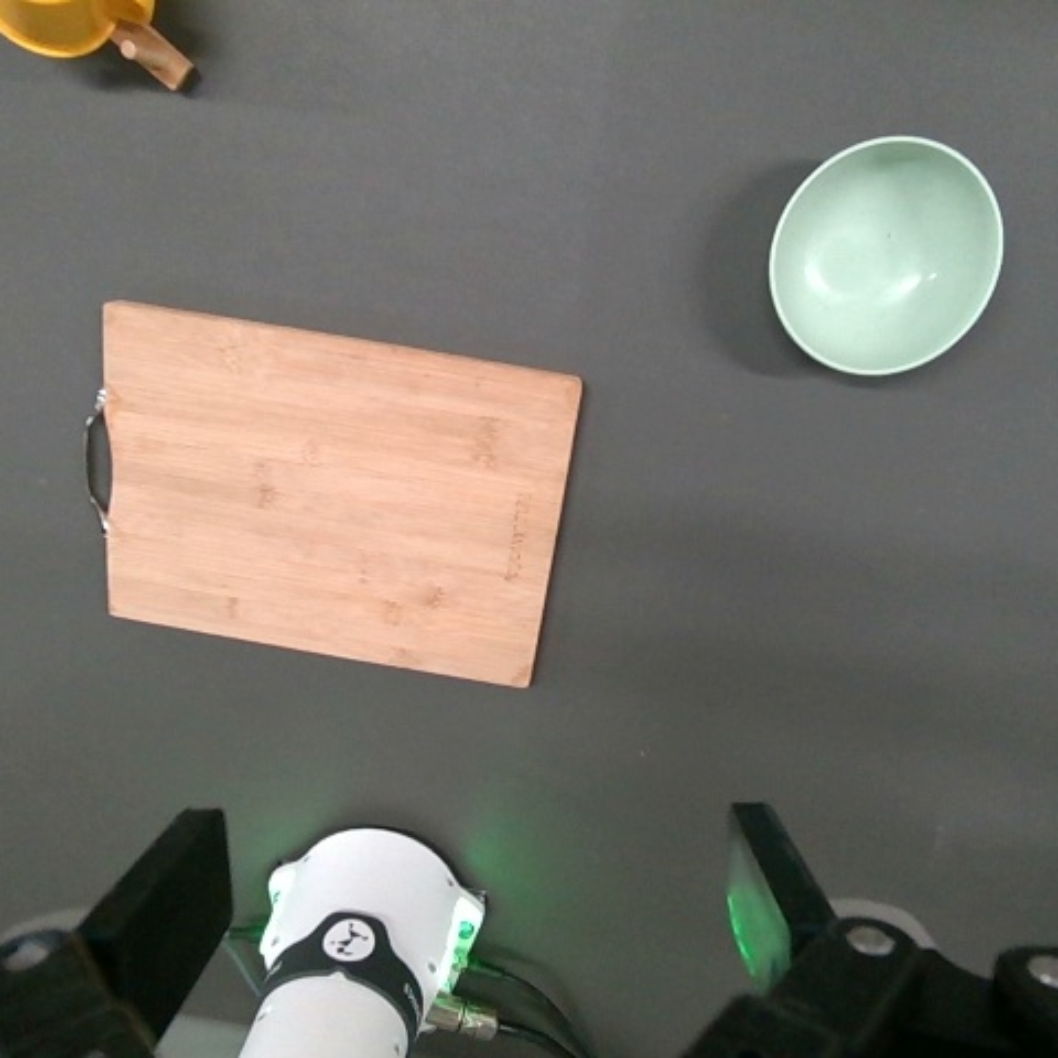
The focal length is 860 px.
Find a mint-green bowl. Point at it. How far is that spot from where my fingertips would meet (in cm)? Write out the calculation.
Where the fingertips would meet: at (482, 861), depth ≈ 16.4 cm
Mint-green bowl: at (889, 241), depth ≈ 54.0 cm
Ahead = object depth − fingertip depth = 54.0 − 16.4 = 37.6 cm
Right of the fingertips ≈ 23.5 cm
Down from the fingertips ≈ -25.1 cm
Distance = √(ahead² + right² + down²) = √(37.6² + 23.5² + (-25.1)²) = 51.0 cm
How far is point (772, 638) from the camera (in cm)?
64.1
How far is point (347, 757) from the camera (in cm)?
69.9
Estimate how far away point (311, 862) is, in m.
0.72
